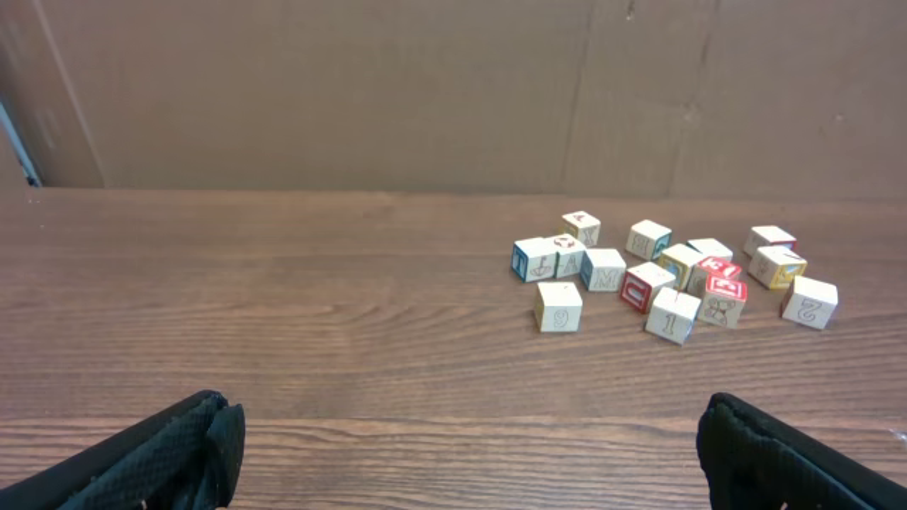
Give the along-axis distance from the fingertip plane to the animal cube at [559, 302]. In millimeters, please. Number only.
237
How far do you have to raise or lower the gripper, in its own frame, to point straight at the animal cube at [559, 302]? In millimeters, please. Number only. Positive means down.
119
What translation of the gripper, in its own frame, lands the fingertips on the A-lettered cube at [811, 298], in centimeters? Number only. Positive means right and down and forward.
29.2, 12.3, 25.0
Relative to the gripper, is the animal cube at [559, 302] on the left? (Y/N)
N
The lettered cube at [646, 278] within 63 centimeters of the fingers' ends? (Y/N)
Y
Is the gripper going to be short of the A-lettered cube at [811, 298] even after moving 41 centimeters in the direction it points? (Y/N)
N
